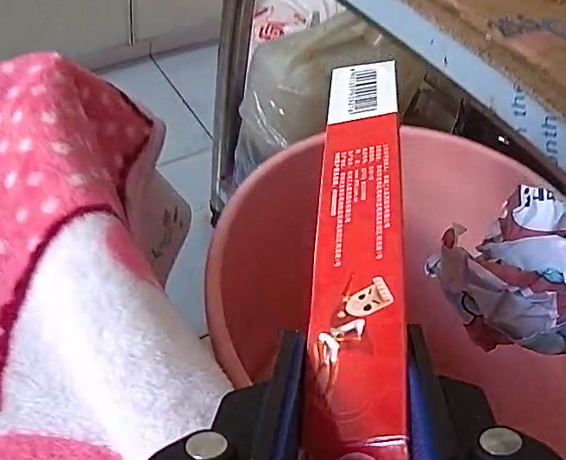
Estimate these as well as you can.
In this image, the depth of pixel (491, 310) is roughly 7.1 inches.
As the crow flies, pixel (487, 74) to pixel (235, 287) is 8.0 inches.
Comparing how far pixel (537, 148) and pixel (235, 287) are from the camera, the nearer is pixel (235, 287).
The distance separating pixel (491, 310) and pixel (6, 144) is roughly 8.5 inches.
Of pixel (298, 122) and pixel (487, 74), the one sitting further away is pixel (298, 122).
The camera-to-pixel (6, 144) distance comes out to 8.6 inches.
